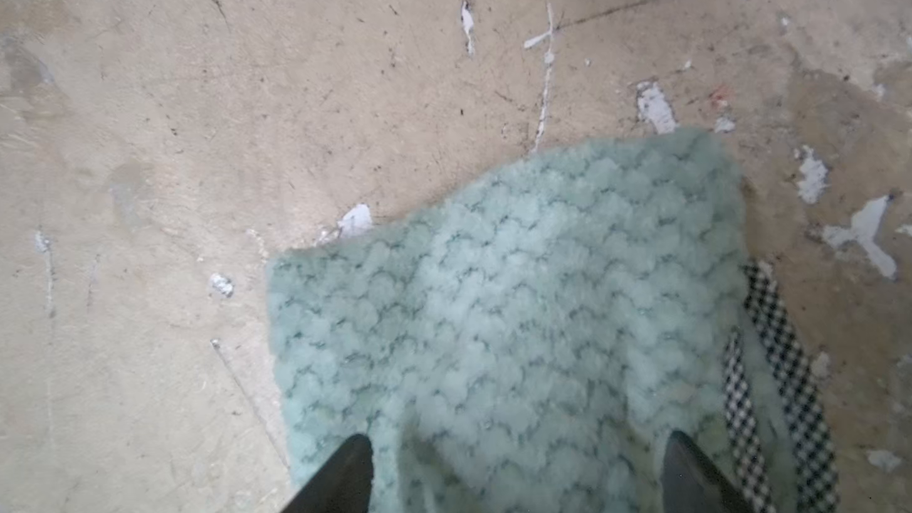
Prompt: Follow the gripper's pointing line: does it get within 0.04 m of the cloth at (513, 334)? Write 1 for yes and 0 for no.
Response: 1

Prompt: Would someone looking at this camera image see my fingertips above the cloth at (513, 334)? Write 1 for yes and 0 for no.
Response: 0

